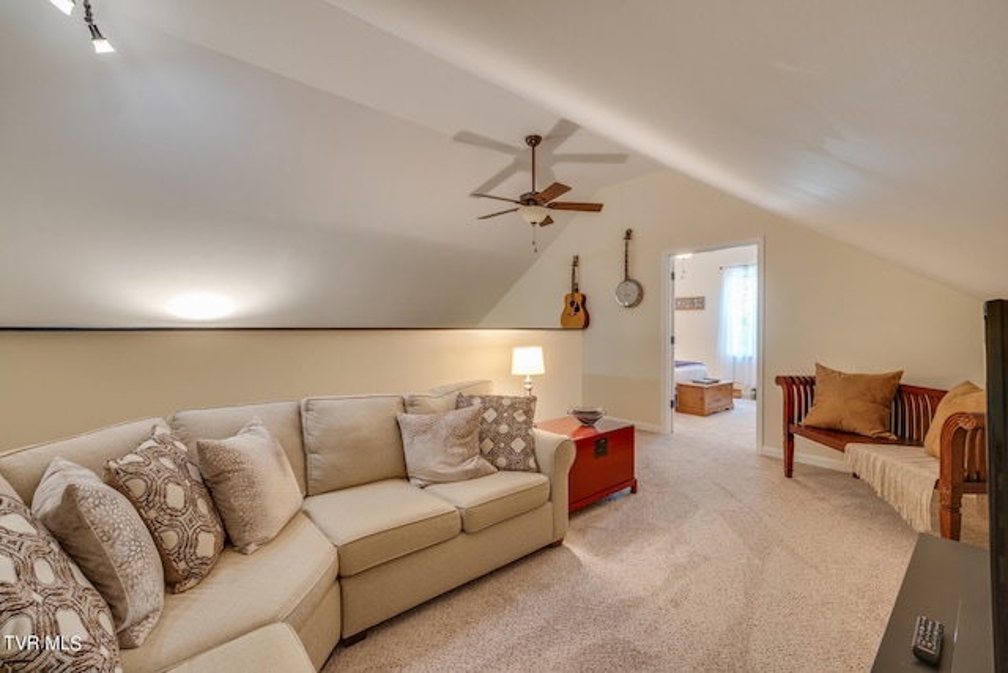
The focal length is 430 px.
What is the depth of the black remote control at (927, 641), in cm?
95.9
